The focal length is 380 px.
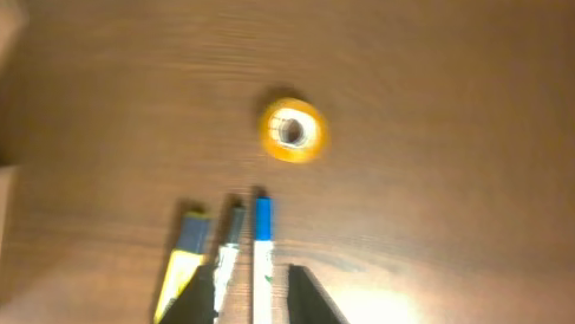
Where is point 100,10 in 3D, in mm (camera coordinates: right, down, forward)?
(-166, -135, 319)

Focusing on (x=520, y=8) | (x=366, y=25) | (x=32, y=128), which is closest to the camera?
(x=32, y=128)

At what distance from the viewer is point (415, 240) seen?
38.8 cm

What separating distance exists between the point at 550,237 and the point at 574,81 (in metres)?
0.159

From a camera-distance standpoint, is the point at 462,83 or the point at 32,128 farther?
the point at 462,83

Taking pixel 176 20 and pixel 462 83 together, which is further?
pixel 462 83

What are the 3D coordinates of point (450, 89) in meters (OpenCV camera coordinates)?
(0.157, -0.071, 0.383)

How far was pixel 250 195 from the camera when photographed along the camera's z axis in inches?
14.02

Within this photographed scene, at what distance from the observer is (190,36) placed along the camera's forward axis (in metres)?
0.335

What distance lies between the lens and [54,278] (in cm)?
33.0

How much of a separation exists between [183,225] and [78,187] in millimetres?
101

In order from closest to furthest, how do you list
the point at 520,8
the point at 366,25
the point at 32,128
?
the point at 32,128
the point at 366,25
the point at 520,8

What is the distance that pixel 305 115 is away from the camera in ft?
1.117

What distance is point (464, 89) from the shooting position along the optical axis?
386 millimetres

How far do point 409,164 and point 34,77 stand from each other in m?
0.354

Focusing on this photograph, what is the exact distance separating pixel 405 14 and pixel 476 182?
0.584 ft

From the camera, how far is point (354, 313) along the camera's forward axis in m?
0.383

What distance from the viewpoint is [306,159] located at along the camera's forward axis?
36.2cm

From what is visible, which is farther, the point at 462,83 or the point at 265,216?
the point at 462,83

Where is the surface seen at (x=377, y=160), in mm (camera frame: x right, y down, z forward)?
(85, -2, 375)

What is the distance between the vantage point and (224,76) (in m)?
0.344

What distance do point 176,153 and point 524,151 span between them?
34.2 centimetres

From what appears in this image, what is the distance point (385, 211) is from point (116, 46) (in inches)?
11.53
